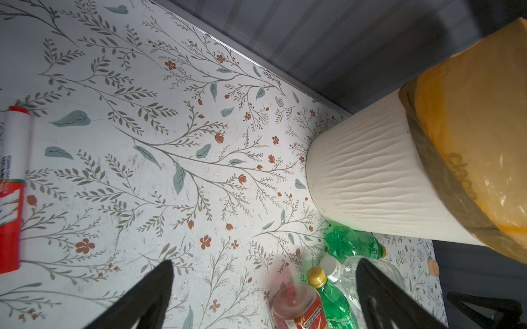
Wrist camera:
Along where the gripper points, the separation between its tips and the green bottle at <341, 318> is 9.5 cm.
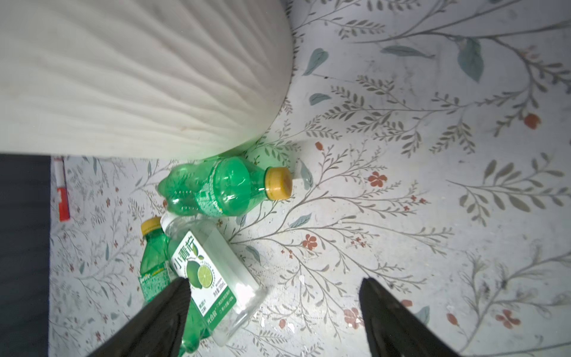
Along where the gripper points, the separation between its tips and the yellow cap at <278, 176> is 10.4 cm.
